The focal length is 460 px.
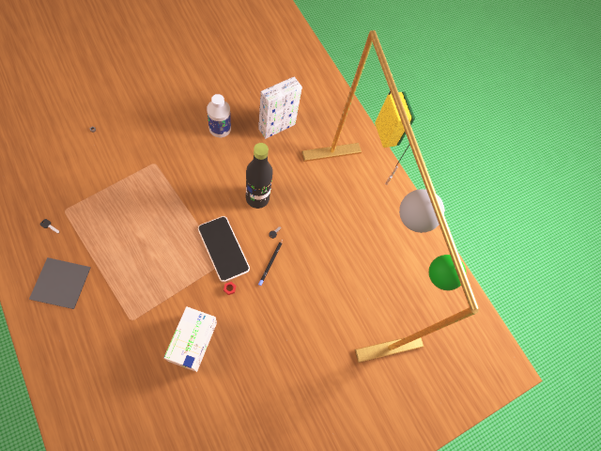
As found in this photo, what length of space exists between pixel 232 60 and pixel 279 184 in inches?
16.36

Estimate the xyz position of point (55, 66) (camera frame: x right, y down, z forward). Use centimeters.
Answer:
(-66.0, -43.0, 123.7)

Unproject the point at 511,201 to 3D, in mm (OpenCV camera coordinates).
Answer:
(1058, -120, 2301)

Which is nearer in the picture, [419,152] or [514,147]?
[419,152]

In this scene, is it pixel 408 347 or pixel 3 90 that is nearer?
pixel 408 347

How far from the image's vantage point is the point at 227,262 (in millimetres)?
1075

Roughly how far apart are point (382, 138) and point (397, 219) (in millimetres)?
352

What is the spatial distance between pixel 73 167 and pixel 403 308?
87.5 centimetres

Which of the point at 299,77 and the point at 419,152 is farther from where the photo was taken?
the point at 299,77

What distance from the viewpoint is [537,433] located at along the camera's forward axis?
1.887 metres

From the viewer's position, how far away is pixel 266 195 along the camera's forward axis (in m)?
1.098

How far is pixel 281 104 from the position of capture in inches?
44.32

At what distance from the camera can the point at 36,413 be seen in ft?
3.019

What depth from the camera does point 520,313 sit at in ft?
6.820

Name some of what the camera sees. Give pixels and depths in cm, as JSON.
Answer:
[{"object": "box", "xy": [279, 107], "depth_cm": 113.2}, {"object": "ball", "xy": [444, 273], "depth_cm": 69.8}, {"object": "bottle", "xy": [219, 116], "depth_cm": 113.3}, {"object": "tile", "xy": [60, 283], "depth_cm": 101.9}]

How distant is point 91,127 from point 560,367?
6.756 feet

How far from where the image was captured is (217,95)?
1.115 metres

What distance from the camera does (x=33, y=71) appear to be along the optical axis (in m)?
1.222
